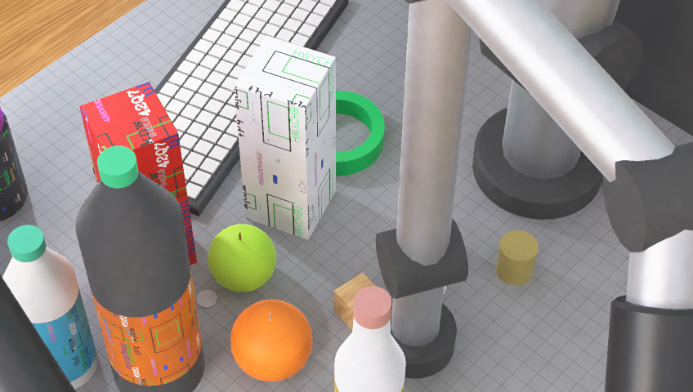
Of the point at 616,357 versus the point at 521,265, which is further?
the point at 521,265

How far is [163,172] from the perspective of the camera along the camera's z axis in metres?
1.214

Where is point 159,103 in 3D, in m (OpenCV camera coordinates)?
(-0.171, -0.085, 1.205)

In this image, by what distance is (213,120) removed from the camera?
1.444 m

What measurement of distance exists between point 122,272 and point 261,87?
0.800ft

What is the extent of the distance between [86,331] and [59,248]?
165mm

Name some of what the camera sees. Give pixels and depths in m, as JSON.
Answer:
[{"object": "cylinder", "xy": [516, 257], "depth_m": 1.297}, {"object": "coin", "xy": [207, 299], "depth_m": 1.313}]

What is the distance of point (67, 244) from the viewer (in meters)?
1.356

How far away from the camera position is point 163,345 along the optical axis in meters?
1.160

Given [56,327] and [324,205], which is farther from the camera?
[324,205]

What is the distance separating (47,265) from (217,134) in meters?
0.345

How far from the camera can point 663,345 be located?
0.822 meters

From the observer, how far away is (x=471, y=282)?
1330 millimetres

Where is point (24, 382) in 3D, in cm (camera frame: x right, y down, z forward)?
(-17.6, 10.2, 72.0)

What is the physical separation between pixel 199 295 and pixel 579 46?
583 millimetres

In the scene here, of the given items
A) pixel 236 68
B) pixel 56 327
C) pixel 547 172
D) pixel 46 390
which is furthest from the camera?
pixel 236 68

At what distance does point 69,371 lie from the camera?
48.22 inches

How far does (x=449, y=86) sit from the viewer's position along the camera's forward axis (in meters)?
0.964
